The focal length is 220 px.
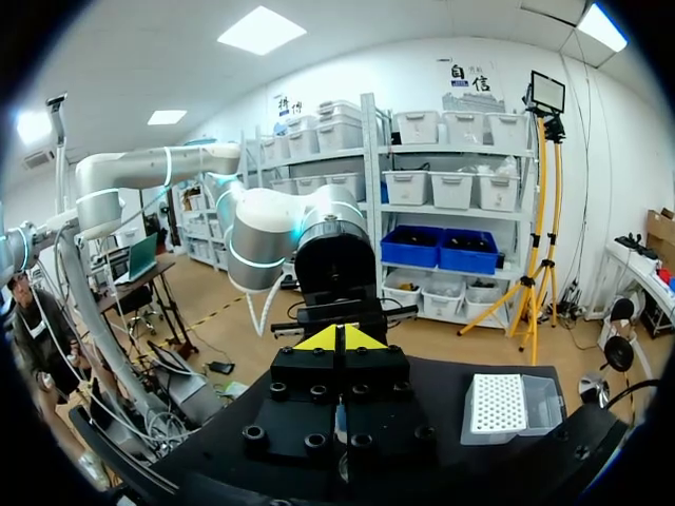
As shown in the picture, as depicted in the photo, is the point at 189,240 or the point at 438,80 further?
the point at 189,240

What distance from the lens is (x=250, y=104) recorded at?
2511 mm

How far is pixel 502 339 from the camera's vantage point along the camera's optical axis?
1278 millimetres

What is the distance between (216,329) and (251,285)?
1837 millimetres

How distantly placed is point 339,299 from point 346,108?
1.745 meters

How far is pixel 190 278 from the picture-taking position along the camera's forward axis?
282.5 centimetres

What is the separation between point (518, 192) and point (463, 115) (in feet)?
2.625

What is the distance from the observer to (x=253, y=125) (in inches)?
101.38

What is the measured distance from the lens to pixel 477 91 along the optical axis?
132.6cm

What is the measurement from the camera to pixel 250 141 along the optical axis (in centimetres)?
206.6

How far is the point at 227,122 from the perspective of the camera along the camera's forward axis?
110.81 inches

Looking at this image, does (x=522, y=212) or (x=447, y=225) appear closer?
(x=522, y=212)

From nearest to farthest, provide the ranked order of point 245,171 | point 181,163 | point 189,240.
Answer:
point 181,163
point 245,171
point 189,240

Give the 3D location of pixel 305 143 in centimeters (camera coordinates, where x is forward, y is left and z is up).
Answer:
(173.5, 31.2, 86.9)

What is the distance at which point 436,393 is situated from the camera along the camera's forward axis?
347 mm

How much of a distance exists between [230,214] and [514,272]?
166.5cm

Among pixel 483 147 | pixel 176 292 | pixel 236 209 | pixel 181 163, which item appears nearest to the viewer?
pixel 236 209

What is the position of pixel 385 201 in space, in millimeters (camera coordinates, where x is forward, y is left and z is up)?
(1613, -323, 330)

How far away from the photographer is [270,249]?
319mm

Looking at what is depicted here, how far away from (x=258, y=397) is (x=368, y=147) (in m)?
1.555

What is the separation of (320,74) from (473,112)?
1772mm

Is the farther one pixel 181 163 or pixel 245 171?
pixel 245 171

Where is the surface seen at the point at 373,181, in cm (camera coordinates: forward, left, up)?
(154.6, -22.9, 46.3)
